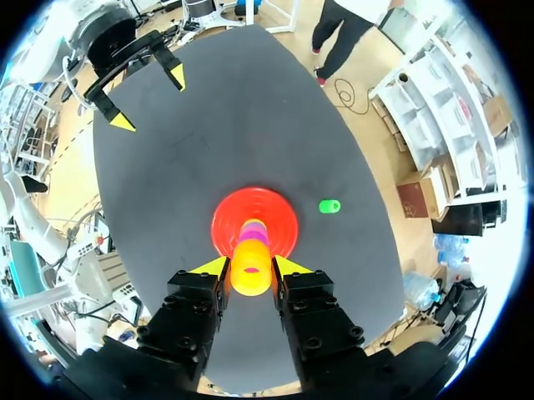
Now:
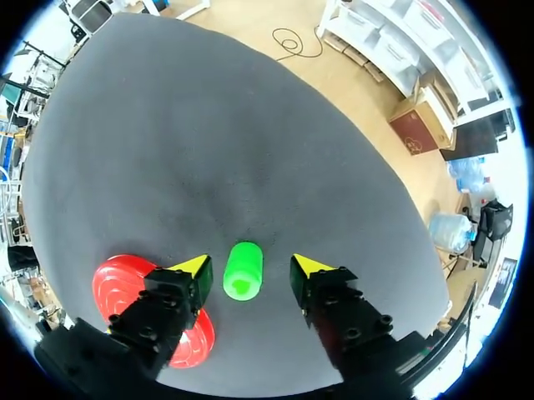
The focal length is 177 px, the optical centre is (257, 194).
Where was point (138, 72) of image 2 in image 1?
[296, 103]
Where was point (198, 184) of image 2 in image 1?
[319, 174]
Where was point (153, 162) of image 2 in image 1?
[302, 155]
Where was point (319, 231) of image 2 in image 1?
[353, 208]
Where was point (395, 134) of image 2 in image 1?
[398, 196]
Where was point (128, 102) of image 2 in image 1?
[290, 117]
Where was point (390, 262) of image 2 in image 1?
[375, 238]
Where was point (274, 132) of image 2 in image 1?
[349, 167]
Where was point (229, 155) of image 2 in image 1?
[333, 168]
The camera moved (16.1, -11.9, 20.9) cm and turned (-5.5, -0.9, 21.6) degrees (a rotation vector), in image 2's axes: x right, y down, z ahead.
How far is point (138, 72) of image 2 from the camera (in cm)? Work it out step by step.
In image 1: (296, 103)
Lens distortion: too large to triangulate
Estimated depth ≈ 14.9 cm
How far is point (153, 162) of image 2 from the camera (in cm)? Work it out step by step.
In image 1: (302, 155)
Lens distortion: too large to triangulate
Estimated depth ≈ 15.1 cm
